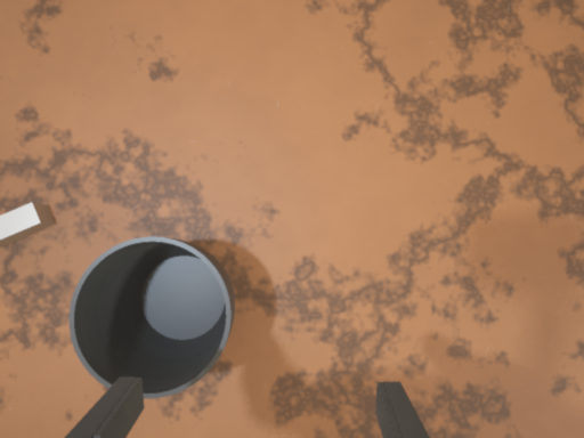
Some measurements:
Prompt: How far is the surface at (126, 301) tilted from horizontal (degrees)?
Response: 75

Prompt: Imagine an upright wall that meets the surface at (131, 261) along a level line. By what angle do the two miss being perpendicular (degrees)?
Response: 81

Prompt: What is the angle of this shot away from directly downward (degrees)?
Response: 4

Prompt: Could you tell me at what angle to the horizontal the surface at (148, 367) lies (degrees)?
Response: 84

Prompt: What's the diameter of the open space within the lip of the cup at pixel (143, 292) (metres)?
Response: 0.087

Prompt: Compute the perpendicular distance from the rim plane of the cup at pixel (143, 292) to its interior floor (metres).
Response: 0.075

